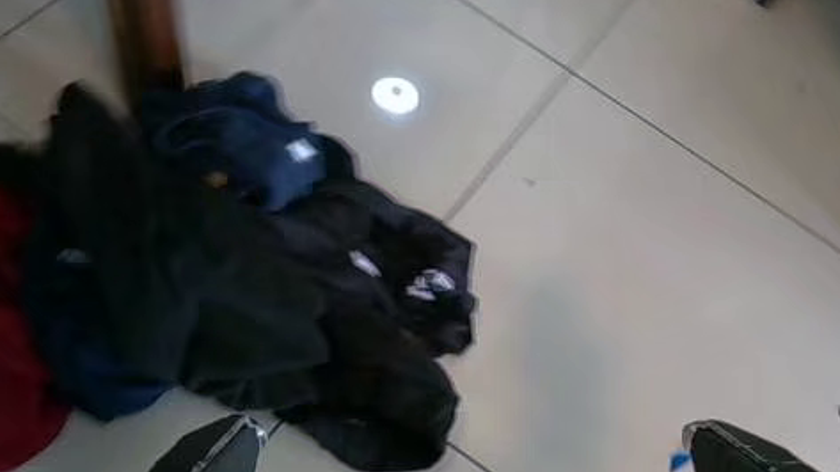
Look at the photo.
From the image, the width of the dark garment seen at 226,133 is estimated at 198 mm.
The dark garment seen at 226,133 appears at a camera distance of 757 mm.
